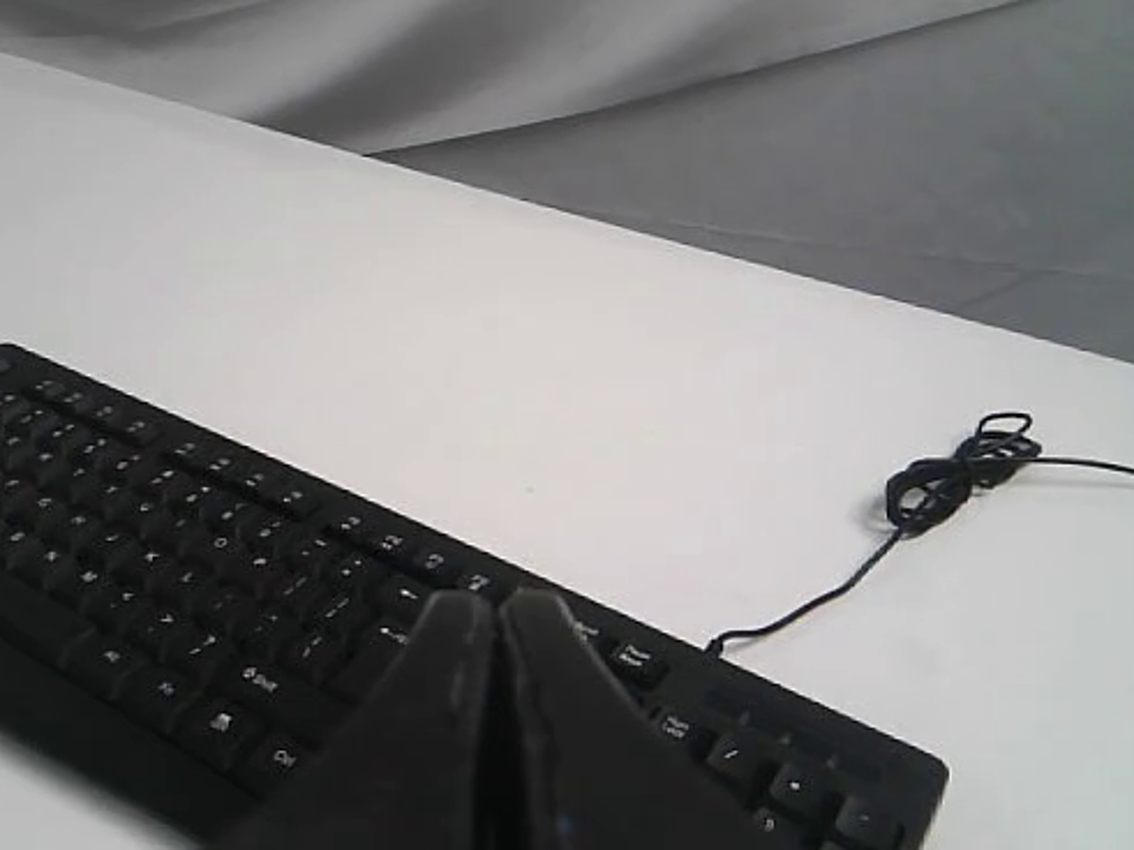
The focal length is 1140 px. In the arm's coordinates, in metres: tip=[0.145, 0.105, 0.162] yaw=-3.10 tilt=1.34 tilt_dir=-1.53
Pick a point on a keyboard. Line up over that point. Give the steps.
Keyboard: pixel (137, 557)
Going straight down, the gripper lands: below the image
Gap right in the image ~ -0.111 m
Gap up in the image ~ 0.221 m
Image right, in the arm's axes = (cos(yaw), sin(yaw)) = (cos(-3.10), sin(-3.10)) = (-0.999, -0.042)
Image up, in the arm's axes = (-sin(yaw), cos(yaw)) = (0.042, -0.999)
Move = gap right * image right + gap up * image up = -0.111 * (-0.999, -0.042) + 0.221 * (0.042, -0.999) = (0.120, -0.216) m
Goal = tip + move = (0.145, 0.105) + (0.120, -0.216) = (0.265, -0.111) m
Length of the move = sqrt(0.120**2 + (-0.216)**2) = 0.247 m
Already lined up (within 0.02 m)? 0.247 >= 0.02, so no
